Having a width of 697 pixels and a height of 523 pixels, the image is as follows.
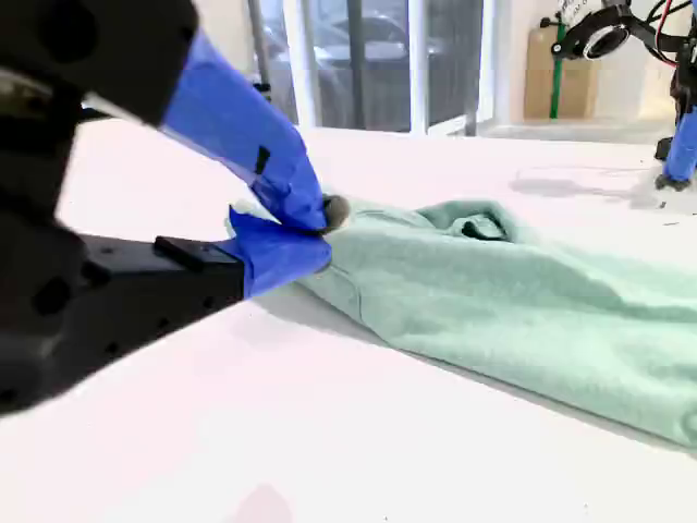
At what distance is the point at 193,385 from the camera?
7.15 inches

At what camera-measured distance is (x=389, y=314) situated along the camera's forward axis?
20.1 centimetres

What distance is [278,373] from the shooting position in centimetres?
18.5

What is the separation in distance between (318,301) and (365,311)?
40 mm

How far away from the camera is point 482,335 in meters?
0.18

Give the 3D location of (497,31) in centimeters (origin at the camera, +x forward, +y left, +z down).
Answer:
(186.2, -48.4, -95.0)

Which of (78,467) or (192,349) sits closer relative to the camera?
(78,467)

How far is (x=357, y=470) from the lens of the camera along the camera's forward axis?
0.14 meters

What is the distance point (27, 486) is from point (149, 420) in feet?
0.12

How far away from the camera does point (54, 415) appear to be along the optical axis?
0.563ft

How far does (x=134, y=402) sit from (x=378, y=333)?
96 millimetres

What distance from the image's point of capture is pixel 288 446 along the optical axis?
149 mm

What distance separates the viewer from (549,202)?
375 mm

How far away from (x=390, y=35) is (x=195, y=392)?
173.3 cm

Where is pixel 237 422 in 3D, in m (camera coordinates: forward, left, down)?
(0.161, 0.046, 0.064)

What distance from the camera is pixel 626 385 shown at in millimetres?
154

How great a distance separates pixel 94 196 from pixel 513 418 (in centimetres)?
48.1

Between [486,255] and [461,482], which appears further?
[486,255]

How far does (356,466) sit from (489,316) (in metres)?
0.08

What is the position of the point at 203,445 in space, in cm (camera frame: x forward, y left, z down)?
(15.3, 5.4, 6.8)
